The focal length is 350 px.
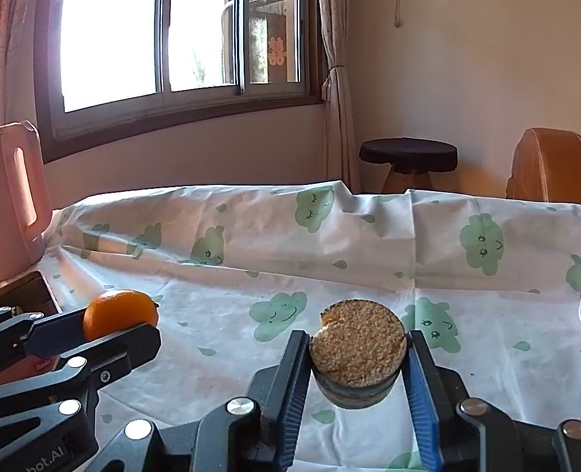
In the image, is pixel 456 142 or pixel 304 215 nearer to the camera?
pixel 304 215

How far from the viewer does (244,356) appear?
0.239m

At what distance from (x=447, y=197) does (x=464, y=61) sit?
2.121m

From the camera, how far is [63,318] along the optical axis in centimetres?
14.2

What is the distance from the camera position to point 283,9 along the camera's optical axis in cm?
192.8

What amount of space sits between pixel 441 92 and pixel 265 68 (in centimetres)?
117.0

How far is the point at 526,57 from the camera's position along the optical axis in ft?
5.250

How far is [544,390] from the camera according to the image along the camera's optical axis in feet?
0.534

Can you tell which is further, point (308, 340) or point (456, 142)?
point (456, 142)

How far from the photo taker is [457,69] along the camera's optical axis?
191.7 cm

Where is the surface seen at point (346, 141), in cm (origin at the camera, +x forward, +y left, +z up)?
(229.1, -37.0, 65.1)

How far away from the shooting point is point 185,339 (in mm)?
259

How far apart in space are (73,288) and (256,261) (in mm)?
227

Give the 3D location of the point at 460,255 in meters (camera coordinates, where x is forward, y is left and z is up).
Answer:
(0.292, -0.156, -0.018)

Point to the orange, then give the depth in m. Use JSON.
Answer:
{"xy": [115, 311], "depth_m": 0.147}

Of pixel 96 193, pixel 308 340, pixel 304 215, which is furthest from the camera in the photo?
pixel 96 193

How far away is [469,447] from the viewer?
0.197ft

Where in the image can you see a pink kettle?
(4,206)

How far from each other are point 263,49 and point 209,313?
1.973m
